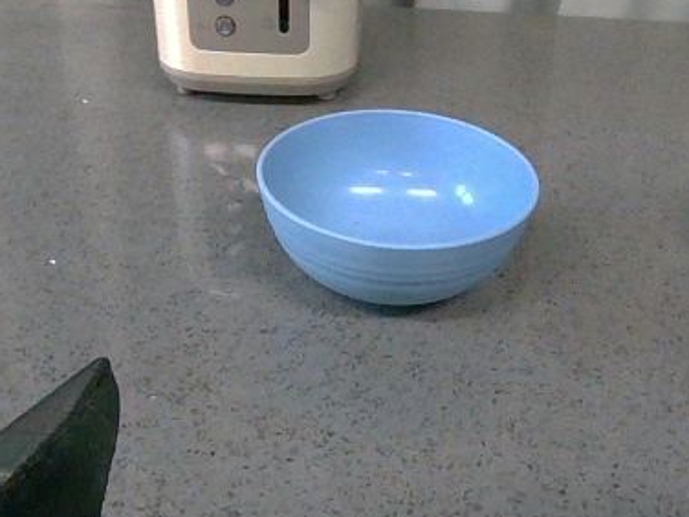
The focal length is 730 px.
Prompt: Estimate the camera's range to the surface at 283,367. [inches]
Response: 12.5

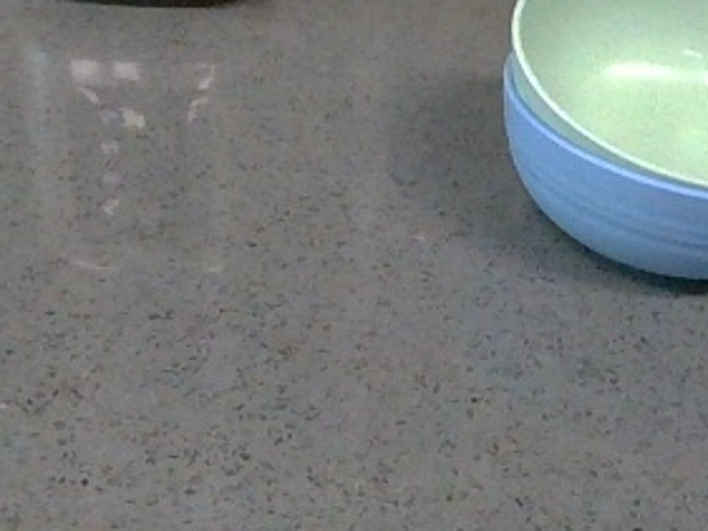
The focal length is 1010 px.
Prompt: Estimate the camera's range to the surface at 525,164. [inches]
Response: 14.8

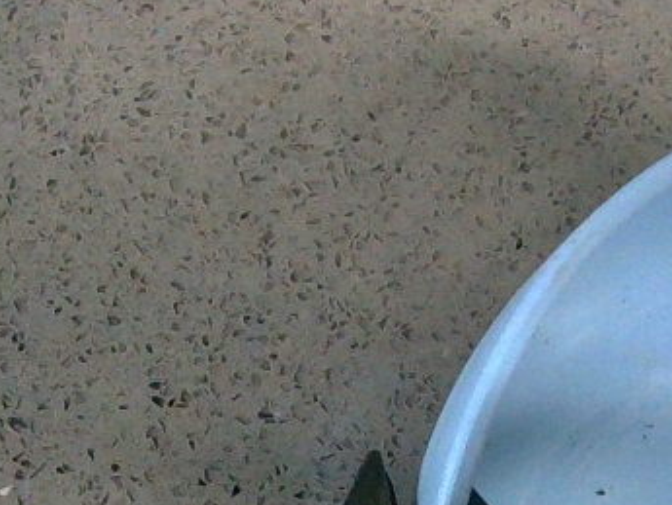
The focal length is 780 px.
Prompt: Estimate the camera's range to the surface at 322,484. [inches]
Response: 6.2

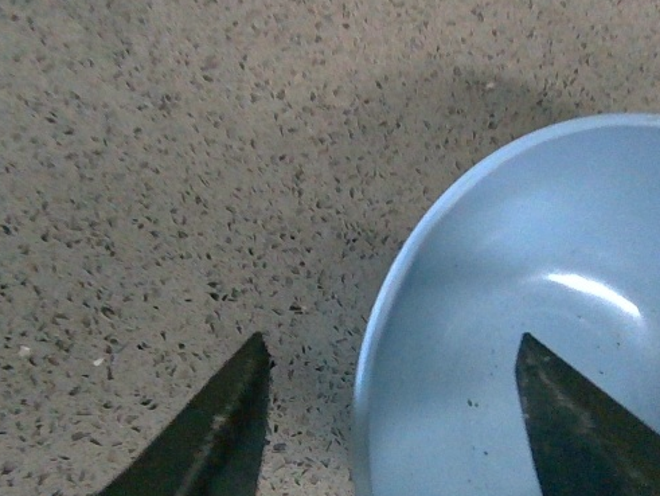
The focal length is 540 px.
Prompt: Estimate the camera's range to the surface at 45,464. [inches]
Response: 5.3

